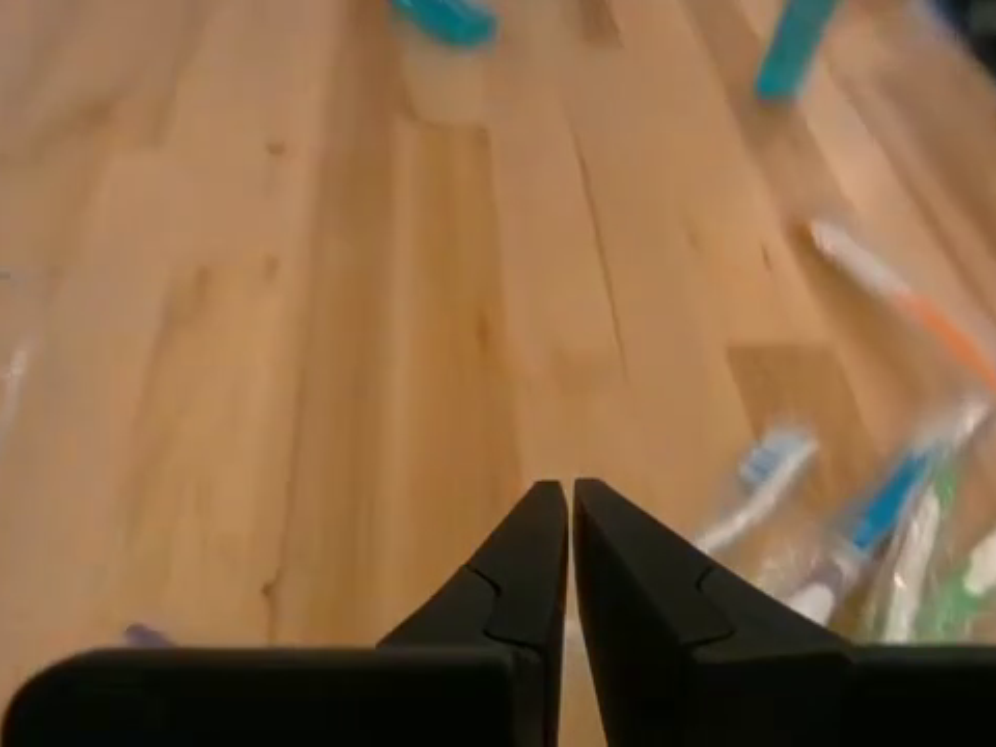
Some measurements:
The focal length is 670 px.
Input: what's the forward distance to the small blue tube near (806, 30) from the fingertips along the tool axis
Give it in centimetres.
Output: 29.4 centimeters.
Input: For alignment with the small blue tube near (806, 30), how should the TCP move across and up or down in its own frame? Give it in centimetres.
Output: Right 14.2 centimeters and up 10.9 centimeters.
